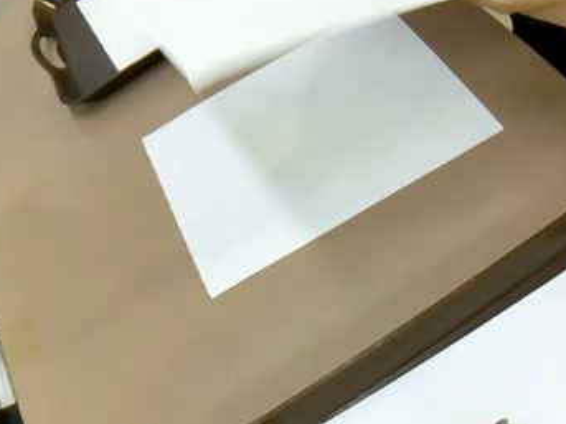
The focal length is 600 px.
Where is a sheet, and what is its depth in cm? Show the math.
Location: (327, 131)
Edges: (175, 219), (443, 63)
Span in pixels = √((443 - 175)² + (219 - 63)²) = 310 px
Actual span ≈ 29.7 cm
Depth = focal length × actual span / span in pixels = 600 × 29.7 / 310 = 57.5 cm
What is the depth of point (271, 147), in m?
0.552
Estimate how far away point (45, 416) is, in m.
0.494
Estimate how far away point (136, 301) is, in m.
0.519
